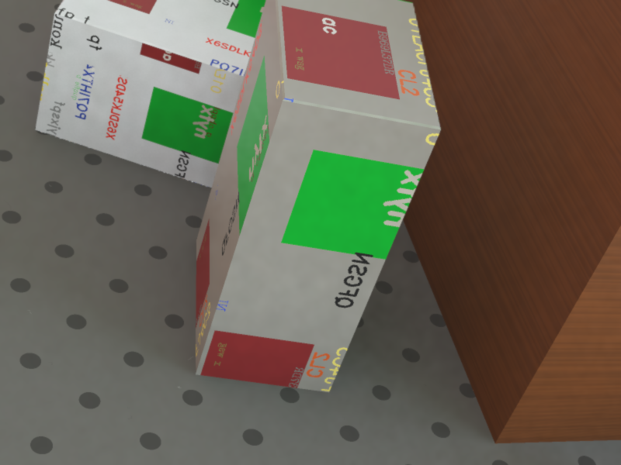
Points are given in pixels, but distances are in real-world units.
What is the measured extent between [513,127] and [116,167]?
0.727 ft

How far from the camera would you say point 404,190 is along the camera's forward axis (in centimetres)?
54.1

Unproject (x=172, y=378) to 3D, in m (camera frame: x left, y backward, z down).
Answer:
(0.065, -0.607, 0.069)

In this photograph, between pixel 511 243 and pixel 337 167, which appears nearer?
pixel 337 167

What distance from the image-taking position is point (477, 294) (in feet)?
2.145

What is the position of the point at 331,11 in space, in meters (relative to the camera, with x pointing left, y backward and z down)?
(-0.009, -0.564, -0.097)

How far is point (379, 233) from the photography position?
557 mm

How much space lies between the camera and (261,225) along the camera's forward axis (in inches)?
21.65

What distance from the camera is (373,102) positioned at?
20.50 inches

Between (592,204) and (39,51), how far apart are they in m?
0.365

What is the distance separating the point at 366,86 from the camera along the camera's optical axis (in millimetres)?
528

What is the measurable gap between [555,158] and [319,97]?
0.133m

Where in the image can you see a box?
(148, 79)

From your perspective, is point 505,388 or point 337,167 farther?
point 505,388

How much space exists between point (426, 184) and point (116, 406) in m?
0.225

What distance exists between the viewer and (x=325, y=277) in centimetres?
57.3

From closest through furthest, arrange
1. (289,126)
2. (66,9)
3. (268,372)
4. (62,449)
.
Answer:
(289,126) → (62,449) → (268,372) → (66,9)

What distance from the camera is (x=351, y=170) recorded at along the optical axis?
53.2cm
